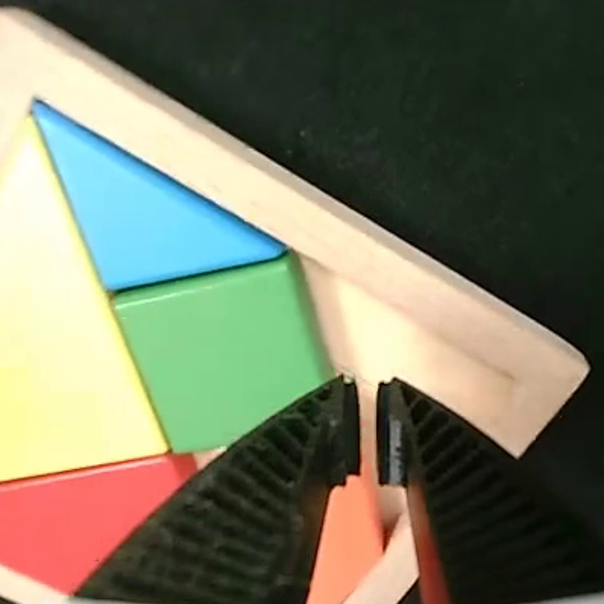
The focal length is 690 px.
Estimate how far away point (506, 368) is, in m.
0.14
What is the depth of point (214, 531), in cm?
9.2
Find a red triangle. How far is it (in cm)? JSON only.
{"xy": [47, 527], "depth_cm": 15.8}
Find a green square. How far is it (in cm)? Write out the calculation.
Location: (223, 345)
Opposite edges: (143, 378), (315, 323)
Span in the image = √((315 − 143)² + (378 − 323)²) = 181 px
Actual span ≈ 3.8 cm
Depth = focal length × actual span / span in the image = 690 × 3.8 / 181 = 14.5 cm
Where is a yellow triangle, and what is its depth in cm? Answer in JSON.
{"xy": [35, 386], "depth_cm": 14.5}
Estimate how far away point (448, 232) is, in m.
0.13
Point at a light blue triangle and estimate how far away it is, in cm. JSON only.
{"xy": [149, 231], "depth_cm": 13.1}
